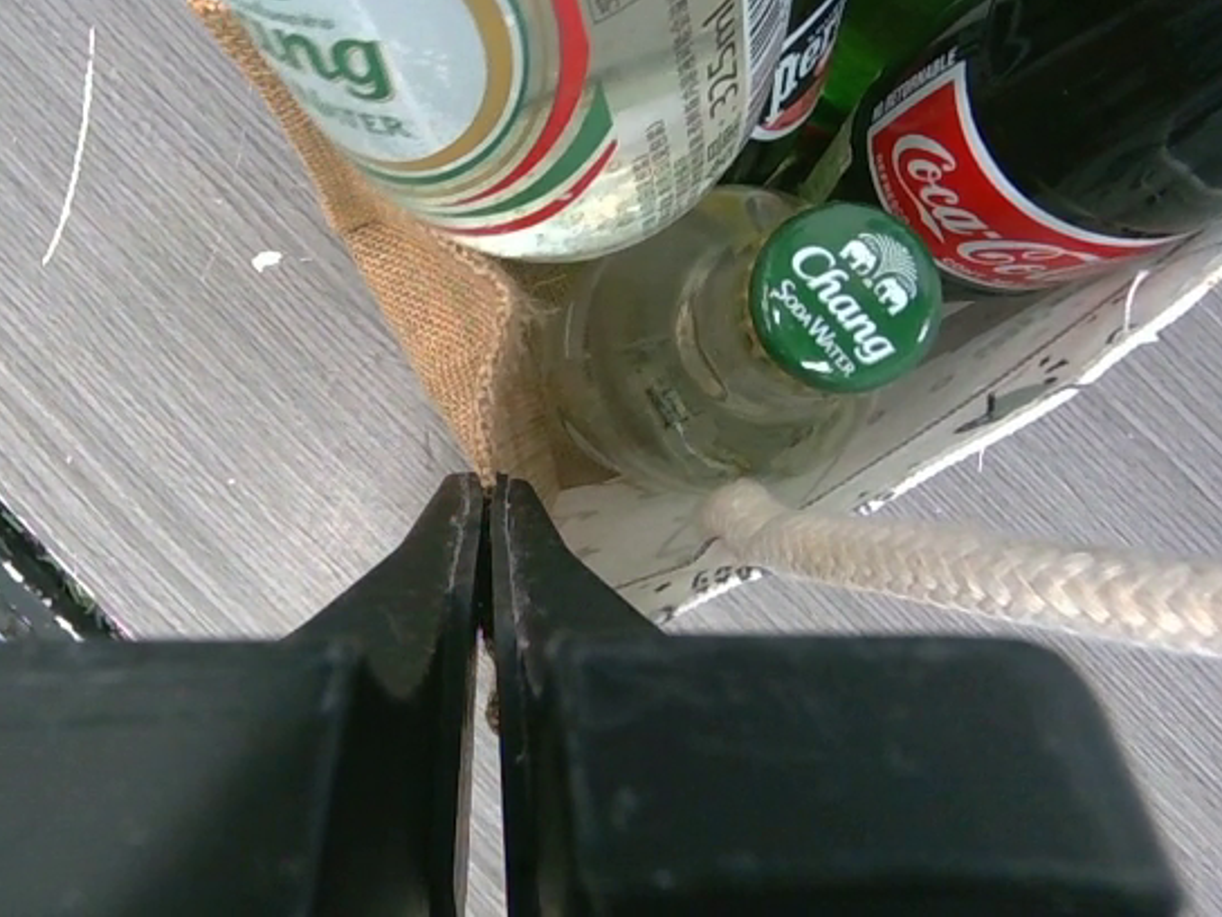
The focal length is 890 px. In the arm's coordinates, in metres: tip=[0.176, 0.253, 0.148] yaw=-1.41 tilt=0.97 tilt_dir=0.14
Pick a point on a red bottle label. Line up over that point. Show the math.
Red bottle label: pixel (937, 176)
Going straight down, the gripper lands at: (485, 482)
Gap right in the image ≈ 0.086 m
Gap up in the image ≈ 0.059 m
Image right, in the arm's axes = (cos(yaw), sin(yaw)) = (cos(-1.41), sin(-1.41)) = (0.160, -0.987)
Image up, in the arm's axes = (-sin(yaw), cos(yaw)) = (0.987, 0.160)
Move = gap right · image right + gap up · image up = 0.086 · (0.160, -0.987) + 0.059 · (0.987, 0.160) = (0.072, -0.075) m
Target = tip + move = (0.176, 0.253) + (0.072, -0.075) = (0.248, 0.178) m
Length of the move = √(0.072² + (-0.075)²) = 0.104 m
Lined up before the move (within 0.02 m)? 0.104 ≥ 0.02, so no
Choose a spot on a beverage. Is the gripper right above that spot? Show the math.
Beverage: pixel (717, 353)
Going straight down, the gripper lands at: (485, 482)
Gap right in the image ≈ 0.037 m
Gap up in the image ≈ 0.023 m
Image right, in the arm's axes = (cos(yaw), sin(yaw)) = (cos(-1.41), sin(-1.41)) = (0.160, -0.987)
Image up, in the arm's axes = (-sin(yaw), cos(yaw)) = (0.987, 0.160)
Move = gap right · image right + gap up · image up = 0.037 · (0.160, -0.987) + 0.023 · (0.987, 0.160) = (0.029, -0.033) m
Target = tip + move = (0.176, 0.253) + (0.029, -0.033) = (0.205, 0.220) m
Length of the move = √(0.029² + (-0.033)²) = 0.044 m
Lined up (within 0.02 m)? 0.044 ≥ 0.02, so no
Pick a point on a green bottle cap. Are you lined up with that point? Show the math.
Green bottle cap: pixel (847, 300)
Going straight down, the gripper lands at: (485, 482)
Gap right in the image ≈ 0.050 m
Gap up in the image ≈ 0.027 m
Image right, in the arm's axes = (cos(yaw), sin(yaw)) = (cos(-1.41), sin(-1.41)) = (0.160, -0.987)
Image up, in the arm's axes = (-sin(yaw), cos(yaw)) = (0.987, 0.160)
Move = gap right · image right + gap up · image up = 0.050 · (0.160, -0.987) + 0.027 · (0.987, 0.160) = (0.035, -0.045) m
Target = tip + move = (0.176, 0.253) + (0.035, -0.045) = (0.211, 0.208) m
Length of the move = √(0.035² + (-0.045)²) = 0.057 m
Lined up (within 0.02 m)? 0.057 ≥ 0.02, so no
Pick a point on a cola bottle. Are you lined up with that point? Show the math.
Cola bottle: pixel (1052, 142)
Going straight down, the gripper lands at: (485, 482)
Gap right in the image ≈ 0.094 m
Gap up in the image ≈ 0.058 m
Image right, in the arm's axes = (cos(yaw), sin(yaw)) = (cos(-1.41), sin(-1.41)) = (0.160, -0.987)
Image up, in the arm's axes = (-sin(yaw), cos(yaw)) = (0.987, 0.160)
Move = gap right · image right + gap up · image up = 0.094 · (0.160, -0.987) + 0.058 · (0.987, 0.160) = (0.072, -0.083) m
Target = tip + move = (0.176, 0.253) + (0.072, -0.083) = (0.248, 0.170) m
Length of the move = √(0.072² + (-0.083)²) = 0.110 m
Lined up (within 0.02 m)? 0.110 ≥ 0.02, so no
